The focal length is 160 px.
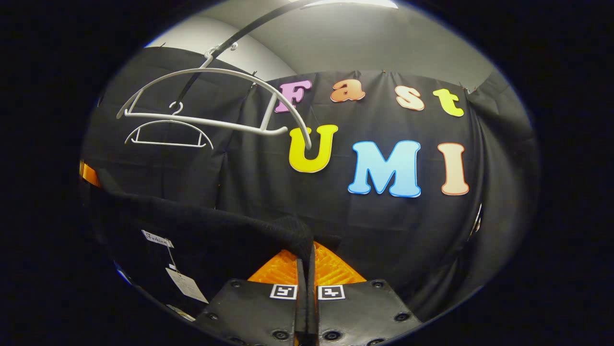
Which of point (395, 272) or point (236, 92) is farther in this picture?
point (236, 92)

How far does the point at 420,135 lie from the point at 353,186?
1.494 ft

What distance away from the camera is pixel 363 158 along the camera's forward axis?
2.337 feet

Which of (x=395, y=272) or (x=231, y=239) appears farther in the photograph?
(x=395, y=272)

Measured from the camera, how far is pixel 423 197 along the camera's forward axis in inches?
21.39

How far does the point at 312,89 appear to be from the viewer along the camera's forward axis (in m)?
0.913

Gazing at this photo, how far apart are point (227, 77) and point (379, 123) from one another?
139.5cm

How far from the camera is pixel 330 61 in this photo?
67.26 inches

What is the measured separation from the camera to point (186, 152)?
3.101 ft

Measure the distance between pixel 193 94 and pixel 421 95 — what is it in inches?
71.03

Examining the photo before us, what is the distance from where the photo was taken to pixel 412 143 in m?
0.600

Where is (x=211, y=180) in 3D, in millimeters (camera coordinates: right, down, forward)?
(-691, 30, 943)

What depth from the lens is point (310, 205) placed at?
78.9 cm

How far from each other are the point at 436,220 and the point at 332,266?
28.17 inches

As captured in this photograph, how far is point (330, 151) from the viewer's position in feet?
2.629

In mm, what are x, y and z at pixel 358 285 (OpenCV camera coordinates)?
(27, 67, 60)

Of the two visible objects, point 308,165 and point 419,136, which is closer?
point 419,136
